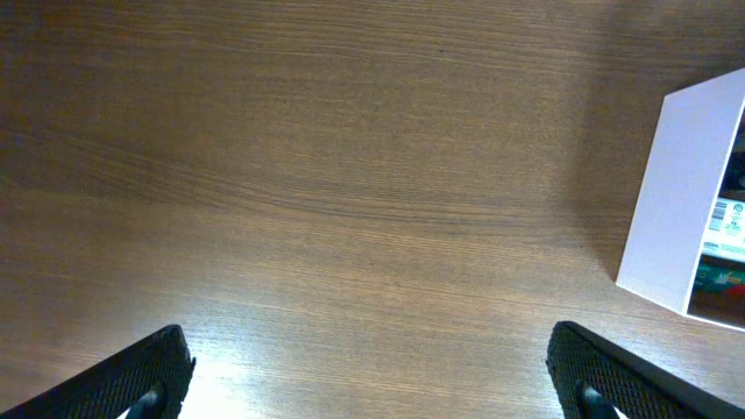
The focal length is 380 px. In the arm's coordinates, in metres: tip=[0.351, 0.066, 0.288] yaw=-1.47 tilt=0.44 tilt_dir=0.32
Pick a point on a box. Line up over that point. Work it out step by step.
Box: pixel (702, 109)
Going straight down, the gripper lands at: (402, 235)
Gap right in the image ≈ 0.245 m
Gap up in the image ≈ 0.114 m
Image right, in the arm's axes = (cos(yaw), sin(yaw)) = (cos(-1.47), sin(-1.47)) = (0.101, -0.995)
Image up, in the arm's axes = (-sin(yaw), cos(yaw)) = (0.995, 0.101)
Move = gap right · image right + gap up · image up = 0.245 · (0.101, -0.995) + 0.114 · (0.995, 0.101) = (0.138, -0.232) m
New position = tip + move = (0.351, 0.066) + (0.138, -0.232) = (0.489, -0.166) m
Length of the move = √(0.138² + (-0.232)²) = 0.270 m
Lined up to begin with (within 0.02 m)? 0.270 ≥ 0.02, so no
